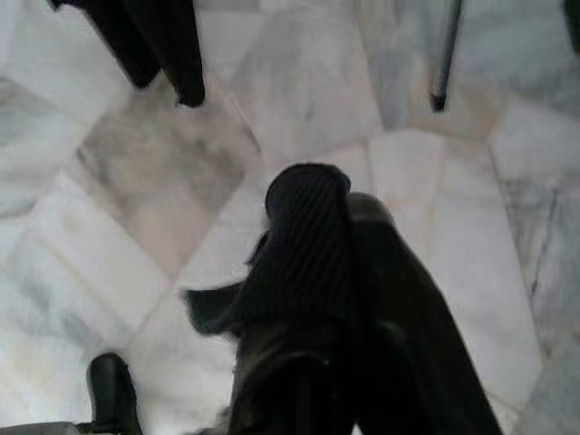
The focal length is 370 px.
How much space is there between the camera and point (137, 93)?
0.719 meters

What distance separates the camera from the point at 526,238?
0.674m

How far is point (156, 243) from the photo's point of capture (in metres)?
0.673

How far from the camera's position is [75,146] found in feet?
2.314

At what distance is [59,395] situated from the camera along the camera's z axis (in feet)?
2.082

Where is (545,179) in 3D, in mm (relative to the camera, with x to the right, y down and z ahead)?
(483, -63, 697)

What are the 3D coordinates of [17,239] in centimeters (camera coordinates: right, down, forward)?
(-50.9, 4.9, 68.0)

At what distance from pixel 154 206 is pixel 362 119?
0.428 meters

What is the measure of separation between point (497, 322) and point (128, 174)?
0.729 metres

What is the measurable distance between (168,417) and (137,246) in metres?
0.300

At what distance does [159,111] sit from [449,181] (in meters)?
0.571

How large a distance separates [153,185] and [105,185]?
0.092m

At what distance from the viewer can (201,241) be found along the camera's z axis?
0.673 meters

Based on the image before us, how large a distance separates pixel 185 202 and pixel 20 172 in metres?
0.328

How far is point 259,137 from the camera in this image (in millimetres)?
702

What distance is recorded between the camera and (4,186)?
69.7 cm

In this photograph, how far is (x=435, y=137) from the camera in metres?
0.705

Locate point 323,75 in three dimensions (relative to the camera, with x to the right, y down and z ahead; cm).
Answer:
(6.5, -27.0, 72.2)
